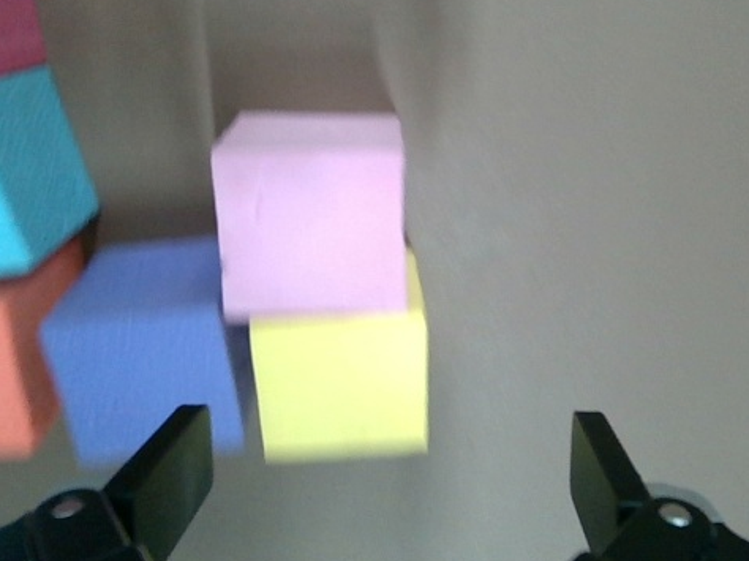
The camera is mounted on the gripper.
If this photo were turned upside down, which would then appear higher in it: the yellow cube at <340, 378> or the light blue block at <7, 187>?
Answer: the yellow cube
If a zoomed-in crop is centered on the light blue block at <7, 187> and I want it on the pink block at <308, 184> instead, which way do I slide the crop, left or right?
Answer: right
Which side of the image, left or right, is farther from the light blue block at <7, 187>?
Answer: right
